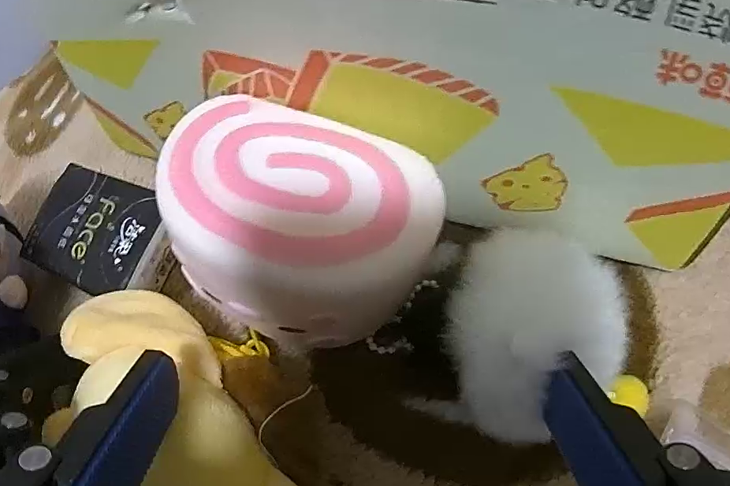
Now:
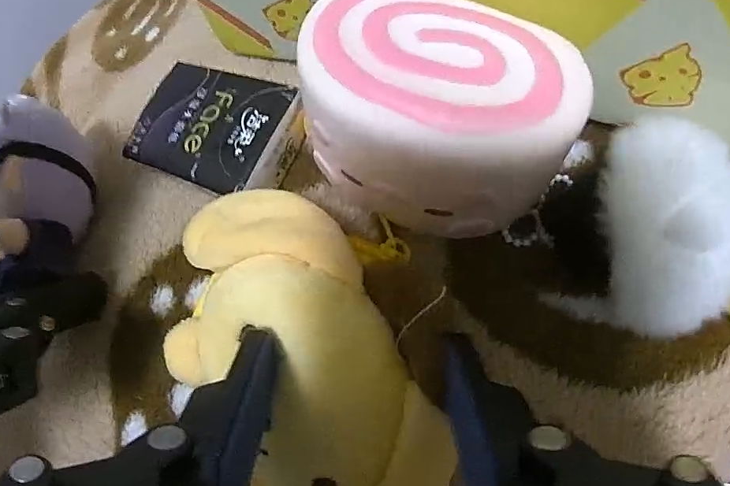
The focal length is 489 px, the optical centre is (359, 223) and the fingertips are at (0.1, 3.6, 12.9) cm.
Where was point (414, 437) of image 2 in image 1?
out of view
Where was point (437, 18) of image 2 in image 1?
[288, 141]
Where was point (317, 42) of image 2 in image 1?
[172, 168]
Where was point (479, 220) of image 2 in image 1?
[331, 336]
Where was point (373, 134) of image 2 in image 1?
[221, 262]
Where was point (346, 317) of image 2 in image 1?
[204, 409]
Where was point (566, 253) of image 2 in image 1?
[430, 357]
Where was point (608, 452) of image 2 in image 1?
out of view
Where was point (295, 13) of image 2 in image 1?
[170, 122]
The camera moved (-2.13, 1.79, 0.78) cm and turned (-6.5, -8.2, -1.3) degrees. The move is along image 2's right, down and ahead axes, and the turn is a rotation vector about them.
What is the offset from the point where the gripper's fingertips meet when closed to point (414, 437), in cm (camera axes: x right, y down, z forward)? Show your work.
In image 1: out of view, so can't triangulate
Estimated depth ~ 11.0 cm
Right of the camera ~ 1.3 cm
Down from the camera ~ 5.2 cm
Offset = (right, down, depth) - fingertips = (1.3, 5.2, 11.0) - (0.1, 3.6, 12.9) = (1.2, 1.6, -1.9) cm
Is that point where the fingertips would close? maybe
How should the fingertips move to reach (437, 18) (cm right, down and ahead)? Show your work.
In image 1: (288, 141)
Lens distortion: too large to triangulate
Estimated depth ~ 12.3 cm
Right of the camera ~ 2.1 cm
Down from the camera ~ -5.6 cm
Offset = (right, down, depth) - fingertips = (2.1, -5.6, 12.3) - (0.1, 3.6, 12.9) = (2.0, -9.2, -0.6) cm
Is that point where the fingertips would close? no
